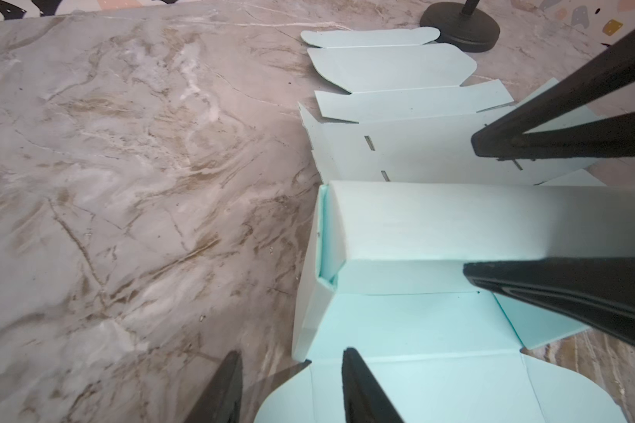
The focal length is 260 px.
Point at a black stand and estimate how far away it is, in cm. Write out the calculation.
Location: (468, 27)
Edge pixels: (420, 19), (484, 12)
Span in pixels = √((484 - 420)² + (19 - 12)²) = 64 px
True span ≈ 9.7 cm
Depth = focal length · true span / span in pixels = 260 · 9.7 / 64 = 39.4 cm
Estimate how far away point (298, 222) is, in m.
0.214
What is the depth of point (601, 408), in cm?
16.0
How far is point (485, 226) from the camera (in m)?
0.100
